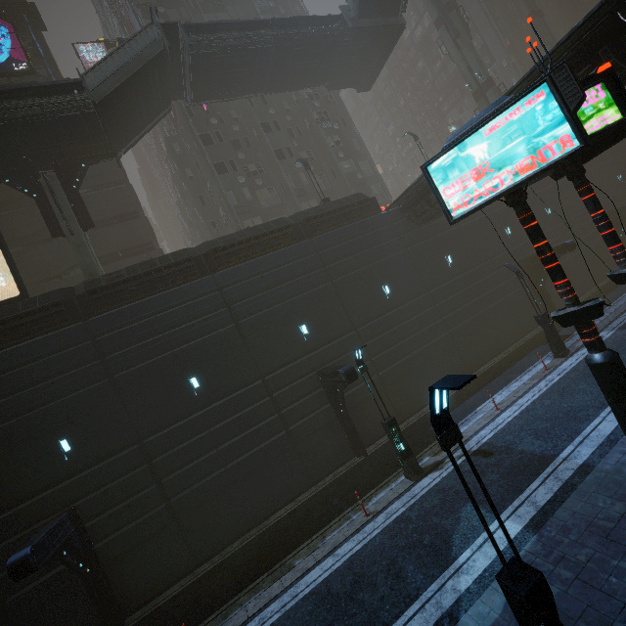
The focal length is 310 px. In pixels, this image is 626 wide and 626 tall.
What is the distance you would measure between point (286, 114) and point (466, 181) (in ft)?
108

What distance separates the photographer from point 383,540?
10.0m

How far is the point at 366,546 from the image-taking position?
400 inches

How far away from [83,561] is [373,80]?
127ft

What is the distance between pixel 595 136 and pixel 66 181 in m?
23.8

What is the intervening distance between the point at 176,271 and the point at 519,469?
55.0 ft

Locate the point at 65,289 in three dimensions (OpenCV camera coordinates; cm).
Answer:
(-1183, -114, 1494)

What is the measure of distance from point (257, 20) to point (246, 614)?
101 ft

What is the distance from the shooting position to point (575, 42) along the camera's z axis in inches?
438

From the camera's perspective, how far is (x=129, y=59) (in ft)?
60.3

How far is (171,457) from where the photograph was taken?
14.0 m

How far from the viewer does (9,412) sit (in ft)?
41.2

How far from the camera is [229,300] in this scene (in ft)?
53.1

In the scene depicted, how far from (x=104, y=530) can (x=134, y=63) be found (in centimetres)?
2422

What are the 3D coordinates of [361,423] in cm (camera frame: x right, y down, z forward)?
(268, 608, 1730)

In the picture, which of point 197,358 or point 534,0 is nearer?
point 197,358

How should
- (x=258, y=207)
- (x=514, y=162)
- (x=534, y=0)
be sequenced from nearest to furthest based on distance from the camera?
1. (x=514, y=162)
2. (x=258, y=207)
3. (x=534, y=0)

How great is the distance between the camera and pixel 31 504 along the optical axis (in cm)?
1220

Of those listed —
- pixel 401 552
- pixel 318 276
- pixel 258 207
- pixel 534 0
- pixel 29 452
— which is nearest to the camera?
pixel 401 552

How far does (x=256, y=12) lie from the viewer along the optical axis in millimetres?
32969

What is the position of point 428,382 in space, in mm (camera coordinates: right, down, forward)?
(7100, 4284, 19172)

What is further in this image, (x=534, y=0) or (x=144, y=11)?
(x=534, y=0)
